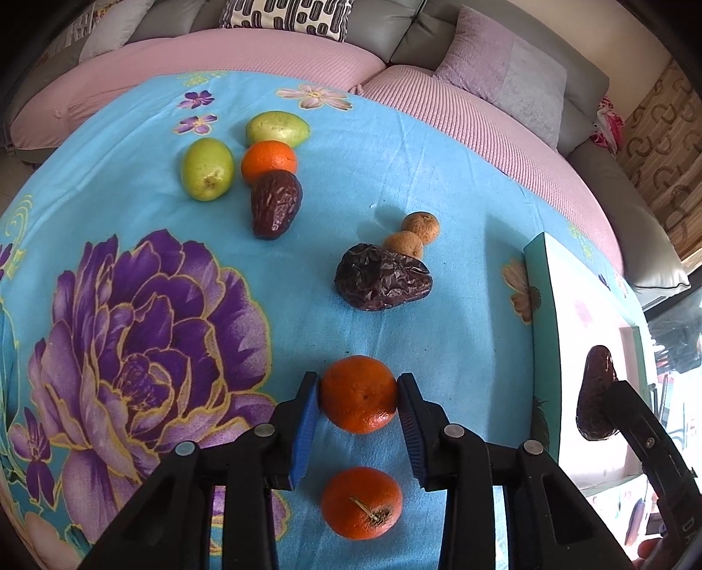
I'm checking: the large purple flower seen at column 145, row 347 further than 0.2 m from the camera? no
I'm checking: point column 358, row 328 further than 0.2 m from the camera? no
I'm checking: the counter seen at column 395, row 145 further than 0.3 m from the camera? no
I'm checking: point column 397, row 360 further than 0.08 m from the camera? yes
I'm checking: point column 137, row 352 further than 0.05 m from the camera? yes
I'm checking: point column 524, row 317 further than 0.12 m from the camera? yes
